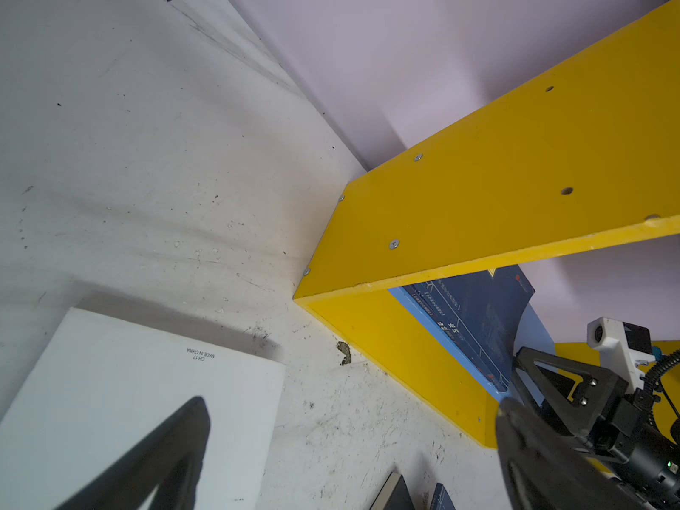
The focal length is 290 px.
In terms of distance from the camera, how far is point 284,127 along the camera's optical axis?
38.7cm

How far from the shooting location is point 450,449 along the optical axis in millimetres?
491

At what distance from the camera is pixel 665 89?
15.4 centimetres

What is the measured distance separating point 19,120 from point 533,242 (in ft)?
1.174

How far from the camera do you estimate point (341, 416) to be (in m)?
0.351

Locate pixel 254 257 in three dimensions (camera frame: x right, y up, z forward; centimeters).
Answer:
(-9.2, -0.2, 31.9)

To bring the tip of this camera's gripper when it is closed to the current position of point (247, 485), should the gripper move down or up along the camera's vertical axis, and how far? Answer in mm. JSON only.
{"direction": "down", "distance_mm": 128}

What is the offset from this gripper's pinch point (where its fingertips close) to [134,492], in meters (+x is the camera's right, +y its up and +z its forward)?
(-0.049, 0.001, -0.029)

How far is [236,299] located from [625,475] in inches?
15.61

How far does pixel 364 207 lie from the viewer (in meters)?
0.350

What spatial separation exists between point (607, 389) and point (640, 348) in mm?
81

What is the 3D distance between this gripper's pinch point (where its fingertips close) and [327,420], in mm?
276

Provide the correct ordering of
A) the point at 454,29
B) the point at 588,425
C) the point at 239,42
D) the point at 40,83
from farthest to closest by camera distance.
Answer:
1. the point at 239,42
2. the point at 454,29
3. the point at 588,425
4. the point at 40,83

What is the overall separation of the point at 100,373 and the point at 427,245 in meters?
0.251

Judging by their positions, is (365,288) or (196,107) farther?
(196,107)

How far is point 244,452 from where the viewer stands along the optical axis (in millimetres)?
248

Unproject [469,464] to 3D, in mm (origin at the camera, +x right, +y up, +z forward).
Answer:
(242, -363, 523)

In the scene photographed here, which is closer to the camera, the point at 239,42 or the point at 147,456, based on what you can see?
the point at 147,456

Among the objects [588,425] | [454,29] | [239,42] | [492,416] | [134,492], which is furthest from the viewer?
[492,416]

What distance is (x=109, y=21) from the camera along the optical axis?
0.271 m

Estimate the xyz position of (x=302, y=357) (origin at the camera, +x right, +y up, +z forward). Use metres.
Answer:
(-0.042, -0.109, 0.333)

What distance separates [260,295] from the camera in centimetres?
31.4

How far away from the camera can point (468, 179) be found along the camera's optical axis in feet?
0.774

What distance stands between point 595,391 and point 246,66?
20.06 inches

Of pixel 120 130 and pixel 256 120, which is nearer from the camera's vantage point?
pixel 120 130

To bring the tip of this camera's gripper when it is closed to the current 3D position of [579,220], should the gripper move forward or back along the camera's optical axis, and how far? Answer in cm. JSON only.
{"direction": "forward", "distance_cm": 5.2}

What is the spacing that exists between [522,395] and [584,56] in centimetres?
31.8
